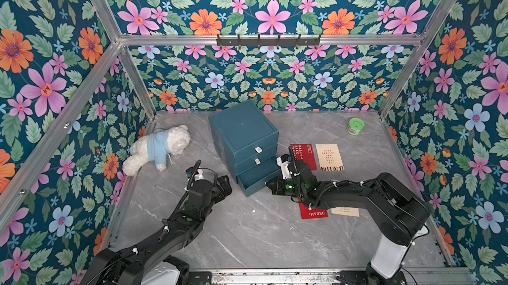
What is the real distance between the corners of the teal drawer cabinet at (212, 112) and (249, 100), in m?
0.150
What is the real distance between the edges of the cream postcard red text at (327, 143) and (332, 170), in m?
0.133
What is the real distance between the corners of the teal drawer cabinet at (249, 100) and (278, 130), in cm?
18.2
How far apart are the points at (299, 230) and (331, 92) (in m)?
0.667
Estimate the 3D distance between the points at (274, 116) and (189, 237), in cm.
74.1
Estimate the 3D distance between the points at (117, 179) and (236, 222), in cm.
52.7
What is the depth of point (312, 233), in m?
0.857
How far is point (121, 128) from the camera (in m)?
1.023
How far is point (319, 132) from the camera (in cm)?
114.5
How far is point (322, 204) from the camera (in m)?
0.703
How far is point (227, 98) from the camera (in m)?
1.194
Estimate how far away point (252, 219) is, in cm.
89.0
